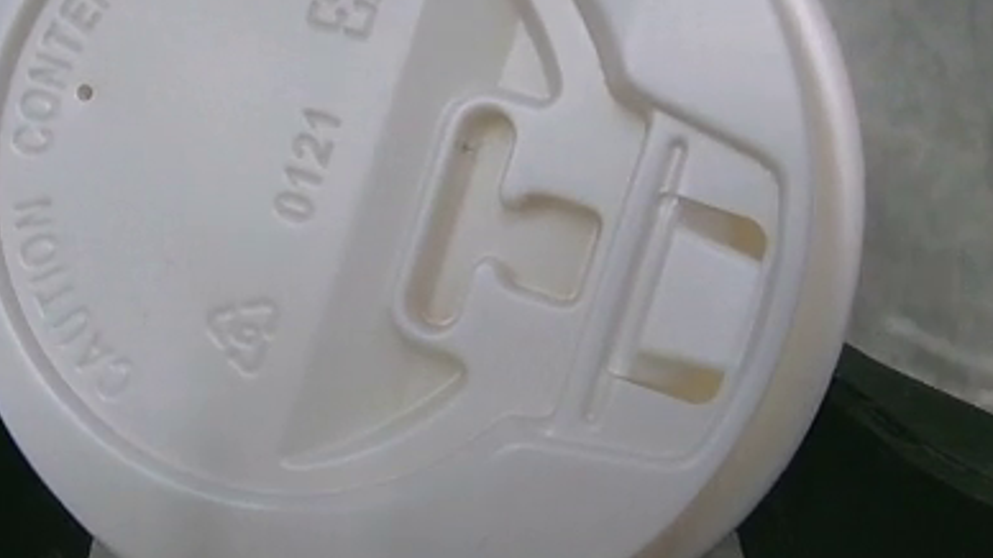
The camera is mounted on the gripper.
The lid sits 65 mm from the gripper's fingertips.
